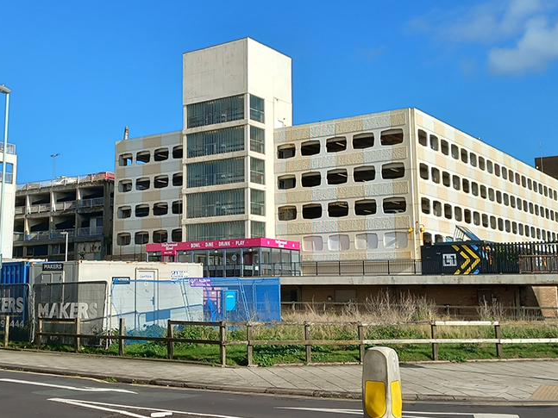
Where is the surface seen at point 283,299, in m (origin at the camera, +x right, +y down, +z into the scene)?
(0.35, 7.49, 50.11)

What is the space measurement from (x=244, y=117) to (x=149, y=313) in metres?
35.5

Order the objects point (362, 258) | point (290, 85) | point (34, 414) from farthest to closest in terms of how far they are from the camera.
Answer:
point (290, 85) > point (362, 258) > point (34, 414)

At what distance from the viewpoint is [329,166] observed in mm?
55935

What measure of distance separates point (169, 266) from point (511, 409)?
19.2 meters

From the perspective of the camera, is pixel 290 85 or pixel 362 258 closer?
pixel 362 258

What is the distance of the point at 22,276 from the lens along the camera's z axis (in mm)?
24552

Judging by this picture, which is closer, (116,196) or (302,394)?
(302,394)

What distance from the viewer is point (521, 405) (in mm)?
11678

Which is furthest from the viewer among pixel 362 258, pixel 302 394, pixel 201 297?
pixel 362 258

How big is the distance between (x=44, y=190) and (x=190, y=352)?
66.6 metres

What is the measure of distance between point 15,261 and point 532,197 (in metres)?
66.0

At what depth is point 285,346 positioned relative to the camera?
18100 mm

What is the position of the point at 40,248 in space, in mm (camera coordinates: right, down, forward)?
(-30891, 5146, 78087)

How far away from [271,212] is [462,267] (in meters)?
23.2

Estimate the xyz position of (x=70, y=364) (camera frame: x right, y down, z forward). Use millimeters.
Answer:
(-6169, 4588, 17799)

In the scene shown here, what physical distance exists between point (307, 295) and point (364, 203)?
1211 cm

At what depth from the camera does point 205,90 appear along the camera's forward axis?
193 feet

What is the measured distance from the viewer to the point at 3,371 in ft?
56.2

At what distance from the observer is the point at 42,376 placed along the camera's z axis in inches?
628

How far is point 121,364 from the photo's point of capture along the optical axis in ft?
57.9

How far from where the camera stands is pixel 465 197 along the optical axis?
58893 mm

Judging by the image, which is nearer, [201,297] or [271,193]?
[201,297]
